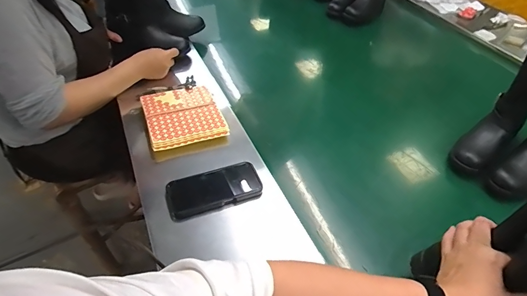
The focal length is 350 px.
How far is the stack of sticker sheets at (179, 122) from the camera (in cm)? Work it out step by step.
Edge pixels: (148, 136), (225, 118)
Physical size parallel to the image plane: about 17.4 cm
Size in pixels = sqrt((225 - 148)^2 + (136 - 118)^2) = 79 px
Distance from the camera = focal length * physical size / size in pixels = 350 * 17.4 / 79 = 77.1 cm
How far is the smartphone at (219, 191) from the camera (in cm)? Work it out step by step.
Edge pixels: (166, 204), (260, 179)
Physical size parallel to the image plane: about 18.0 cm
Size in pixels = sqrt((260 - 166)^2 + (204 - 179)^2) = 97 px
Distance from the camera = focal length * physical size / size in pixels = 350 * 18.0 / 97 = 64.9 cm
